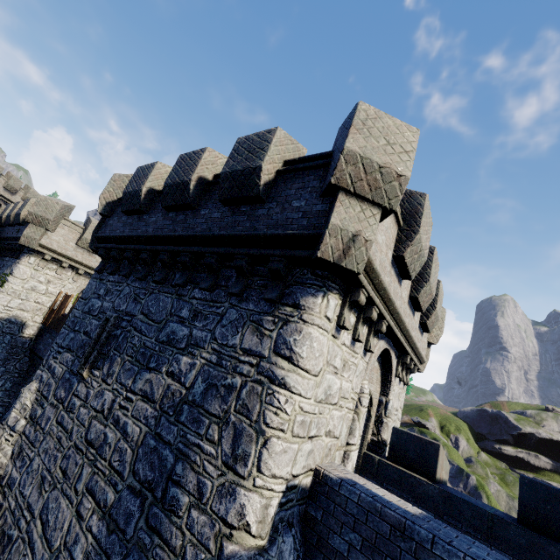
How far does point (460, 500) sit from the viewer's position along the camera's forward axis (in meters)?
6.78

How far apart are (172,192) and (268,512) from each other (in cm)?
770

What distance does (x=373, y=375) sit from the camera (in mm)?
9141

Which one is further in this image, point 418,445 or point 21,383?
point 21,383

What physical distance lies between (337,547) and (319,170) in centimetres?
681

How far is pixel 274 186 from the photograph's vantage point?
6.42m

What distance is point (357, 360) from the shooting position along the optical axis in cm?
679

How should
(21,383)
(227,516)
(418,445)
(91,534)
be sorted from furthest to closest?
(21,383)
(418,445)
(91,534)
(227,516)

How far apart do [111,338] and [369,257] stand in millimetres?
7390

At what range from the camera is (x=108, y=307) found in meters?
8.88

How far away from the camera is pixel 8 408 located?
54.0 ft

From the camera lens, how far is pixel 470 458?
171 ft

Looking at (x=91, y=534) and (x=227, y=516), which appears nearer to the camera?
(x=227, y=516)

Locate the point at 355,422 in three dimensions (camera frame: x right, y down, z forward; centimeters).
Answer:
(184, 346, 680)

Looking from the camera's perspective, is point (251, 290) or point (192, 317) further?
point (192, 317)

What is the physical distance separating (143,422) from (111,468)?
112cm

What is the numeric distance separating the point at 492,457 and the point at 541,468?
9369 mm

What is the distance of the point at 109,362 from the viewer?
7.56 meters

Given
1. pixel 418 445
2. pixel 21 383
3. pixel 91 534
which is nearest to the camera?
pixel 91 534

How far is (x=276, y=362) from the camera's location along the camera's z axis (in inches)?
196

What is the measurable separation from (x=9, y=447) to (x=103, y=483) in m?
4.91

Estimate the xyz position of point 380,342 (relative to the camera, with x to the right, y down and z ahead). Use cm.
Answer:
(288, 180, 804)

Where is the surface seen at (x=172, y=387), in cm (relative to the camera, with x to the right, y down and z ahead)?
(-230, 230, 600)
